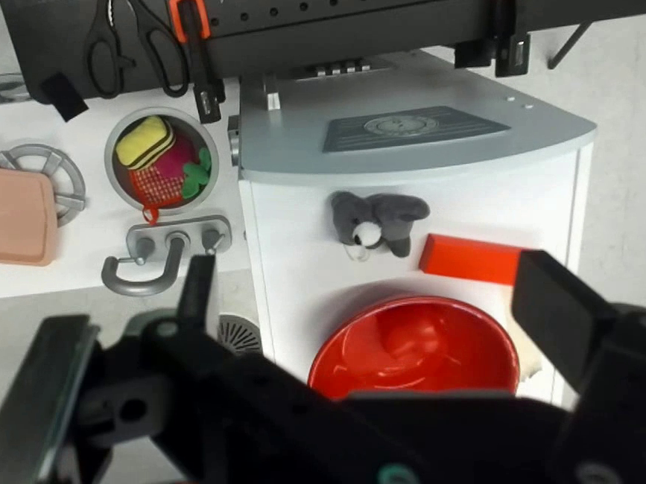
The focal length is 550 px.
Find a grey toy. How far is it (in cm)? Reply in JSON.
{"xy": [375, 220], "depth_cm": 37.3}
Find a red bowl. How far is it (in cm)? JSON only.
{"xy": [421, 343], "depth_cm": 41.4}
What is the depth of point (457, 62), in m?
0.554
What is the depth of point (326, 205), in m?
0.403
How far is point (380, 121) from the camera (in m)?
0.449
